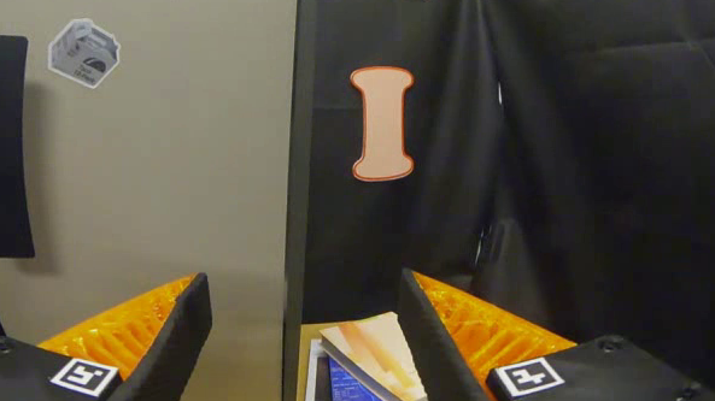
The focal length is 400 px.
<question>Find which of the surface at <293, 390> and the surface at <432, 205> lies farther from the camera.</question>
<answer>the surface at <432, 205></answer>
<question>Find which of the surface at <112, 383> and the surface at <432, 193> lies farther from the camera.</question>
<answer>the surface at <432, 193></answer>
<question>Find which of the surface at <373, 352> and the surface at <474, 99> lies farther from the camera.</question>
<answer>the surface at <474, 99></answer>
